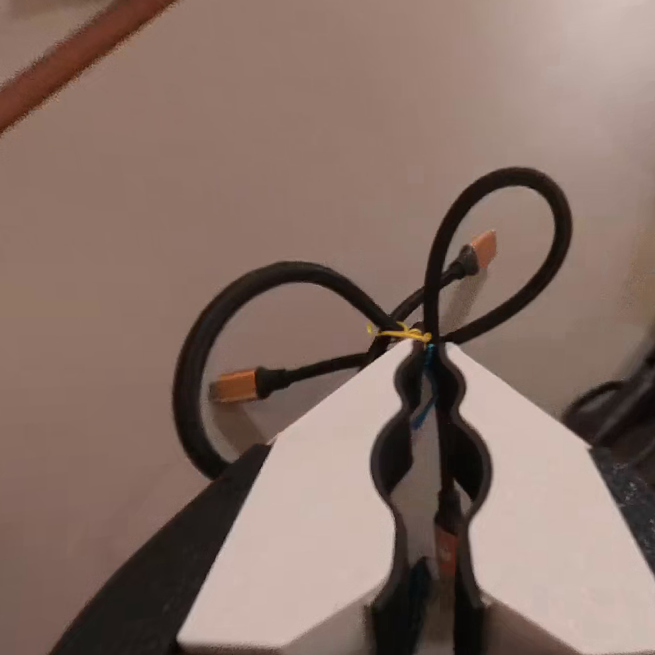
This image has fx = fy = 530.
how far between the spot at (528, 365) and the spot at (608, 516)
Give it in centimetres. I get 13.7 centimetres.
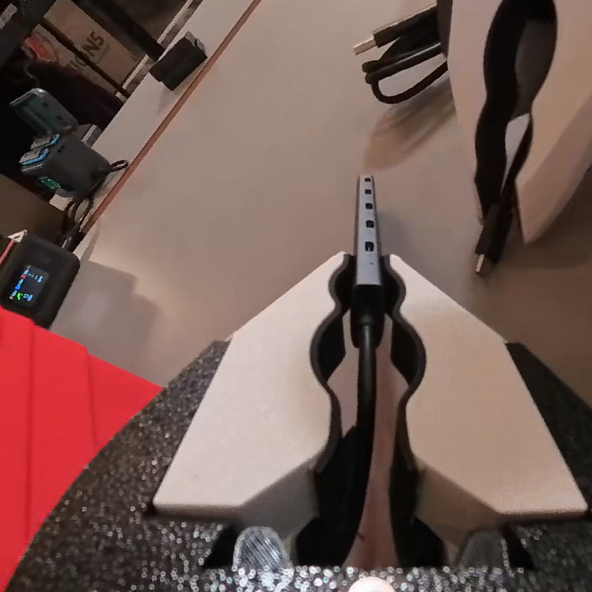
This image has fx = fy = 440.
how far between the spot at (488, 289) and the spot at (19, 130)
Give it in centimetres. I get 178.0 centimetres.
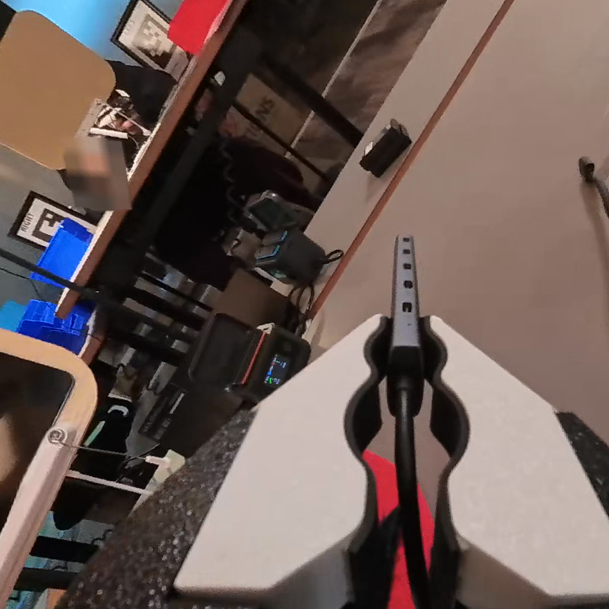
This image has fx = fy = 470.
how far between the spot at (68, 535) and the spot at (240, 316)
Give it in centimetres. I get 267.6 centimetres.
